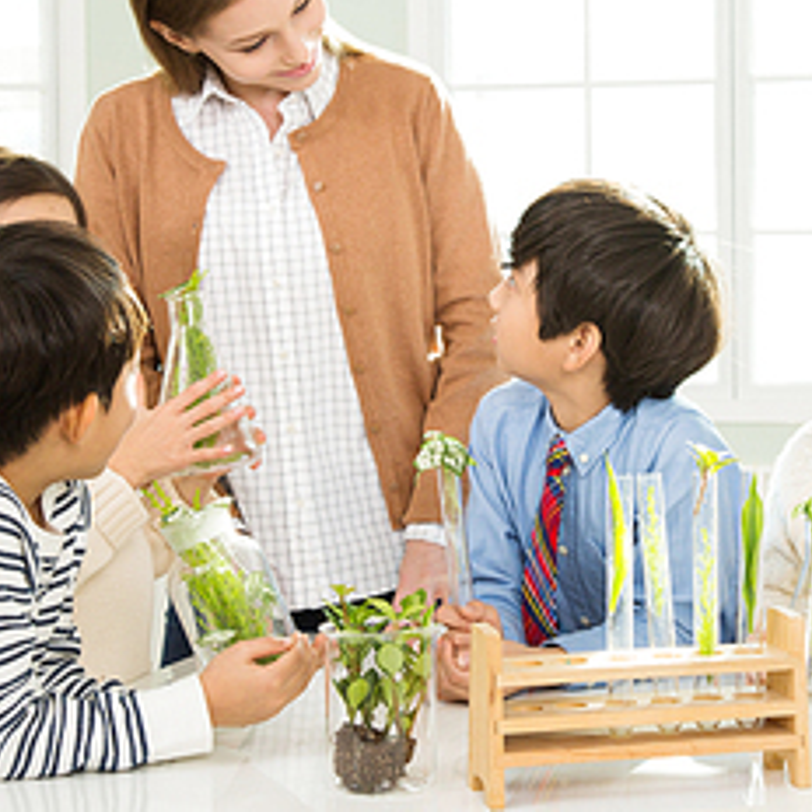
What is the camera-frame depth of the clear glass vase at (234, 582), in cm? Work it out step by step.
Edges: (183, 506), (234, 645)
True span across the line of sight ≈ 12.8 cm
Span in pixels = √((234 - 183)² + (645 - 506)²) = 148 px
Focal length ≈ 1610 px
Distance from the camera = focal length · true span / span in pixels = 1610 · 12.8 / 148 = 139.2 cm
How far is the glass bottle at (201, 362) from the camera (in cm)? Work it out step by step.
Edges: (167, 292), (222, 468)
True span across the line of sight ≈ 17.1 cm
Span in pixels = √((222 - 167)² + (468 - 292)²) = 184 px
Distance from the camera = focal length · true span / span in pixels = 1610 · 17.1 / 184 = 149.6 cm
